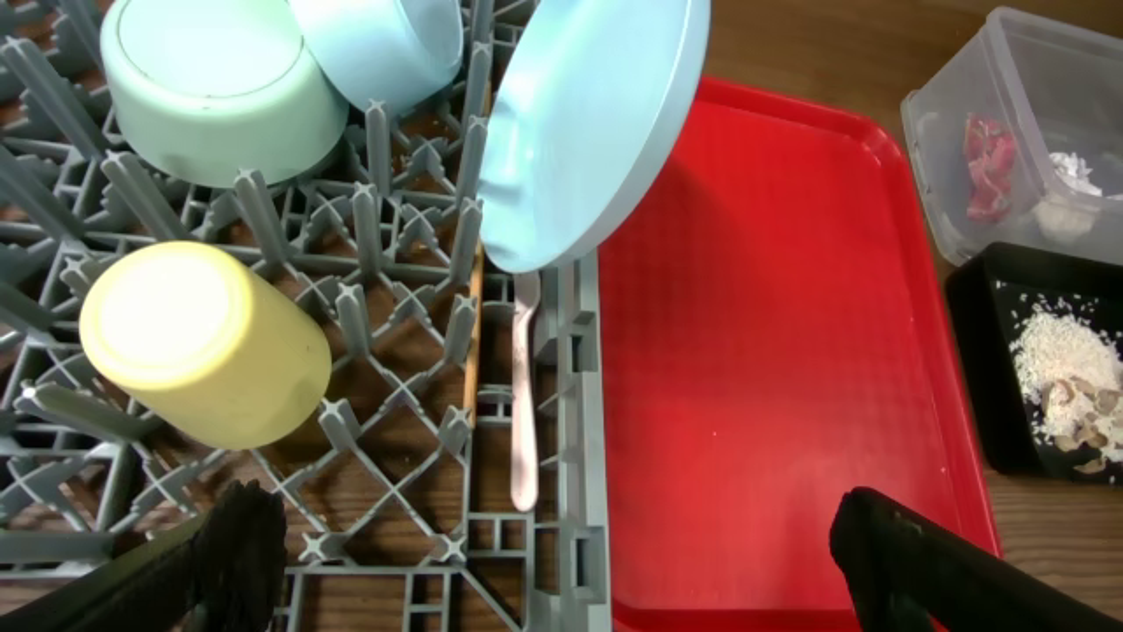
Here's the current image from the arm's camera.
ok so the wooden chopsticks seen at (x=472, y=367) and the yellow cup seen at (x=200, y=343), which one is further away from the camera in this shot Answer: wooden chopsticks
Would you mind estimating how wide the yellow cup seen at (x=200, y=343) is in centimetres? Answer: 6.2
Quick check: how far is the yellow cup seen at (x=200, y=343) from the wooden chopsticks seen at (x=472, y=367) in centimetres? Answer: 14.1
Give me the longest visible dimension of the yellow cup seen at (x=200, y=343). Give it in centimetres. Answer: 10.1
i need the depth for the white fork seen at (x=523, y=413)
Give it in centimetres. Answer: 31.5
